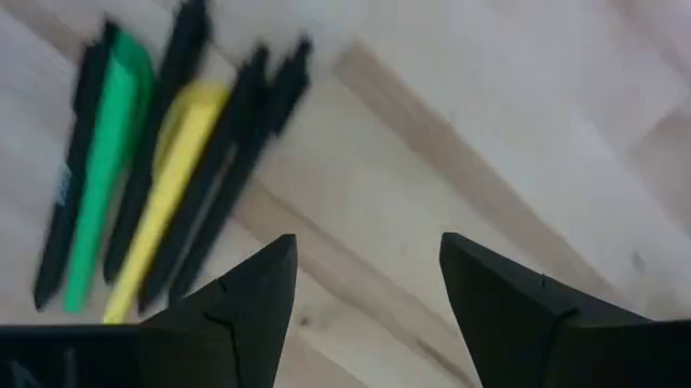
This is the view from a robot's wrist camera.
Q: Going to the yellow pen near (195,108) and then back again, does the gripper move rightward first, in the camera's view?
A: No
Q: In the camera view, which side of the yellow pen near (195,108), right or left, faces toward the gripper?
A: Right
